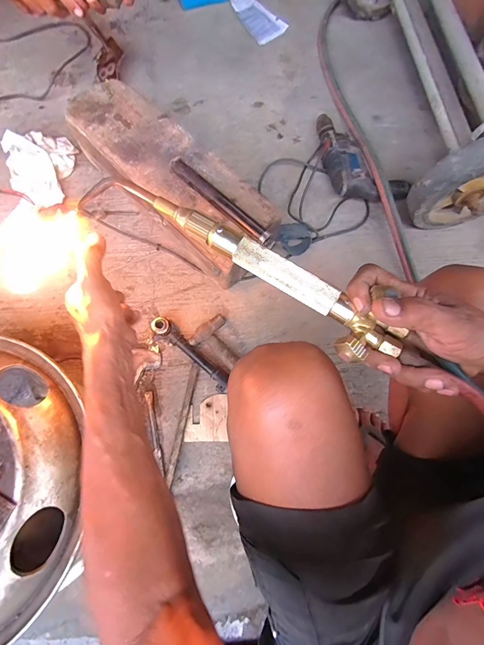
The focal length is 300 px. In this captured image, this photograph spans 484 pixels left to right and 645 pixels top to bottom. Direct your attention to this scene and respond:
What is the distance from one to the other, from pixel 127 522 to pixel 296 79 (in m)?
1.08

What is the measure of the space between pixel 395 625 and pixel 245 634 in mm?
412

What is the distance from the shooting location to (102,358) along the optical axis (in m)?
0.30

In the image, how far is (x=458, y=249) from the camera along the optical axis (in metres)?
0.75

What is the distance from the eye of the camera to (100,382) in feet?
0.93

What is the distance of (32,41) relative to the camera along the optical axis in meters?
0.88

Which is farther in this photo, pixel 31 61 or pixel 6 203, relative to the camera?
pixel 31 61

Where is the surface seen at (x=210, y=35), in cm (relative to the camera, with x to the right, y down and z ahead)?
(-9.4, -85.8, 89.9)

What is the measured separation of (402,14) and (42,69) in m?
0.99

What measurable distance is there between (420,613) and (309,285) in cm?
28.2

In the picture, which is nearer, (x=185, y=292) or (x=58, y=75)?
(x=185, y=292)

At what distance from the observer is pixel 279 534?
0.851 ft

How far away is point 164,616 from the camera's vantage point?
0.21 m

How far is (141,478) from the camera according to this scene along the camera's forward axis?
0.850 feet

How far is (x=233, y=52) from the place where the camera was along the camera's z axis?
88.6 cm

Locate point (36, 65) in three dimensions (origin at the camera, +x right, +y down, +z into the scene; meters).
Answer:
(-0.579, -0.722, 0.846)

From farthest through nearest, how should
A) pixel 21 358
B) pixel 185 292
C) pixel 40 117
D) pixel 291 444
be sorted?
pixel 40 117, pixel 185 292, pixel 21 358, pixel 291 444

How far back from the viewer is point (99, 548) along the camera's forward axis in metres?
0.22

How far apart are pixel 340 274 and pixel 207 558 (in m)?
0.64

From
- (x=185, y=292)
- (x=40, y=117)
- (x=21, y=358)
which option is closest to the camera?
(x=21, y=358)

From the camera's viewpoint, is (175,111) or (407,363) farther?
(175,111)

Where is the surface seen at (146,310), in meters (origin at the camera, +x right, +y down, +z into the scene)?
(-0.214, -0.028, 0.677)

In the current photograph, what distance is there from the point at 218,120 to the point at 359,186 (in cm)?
42.9
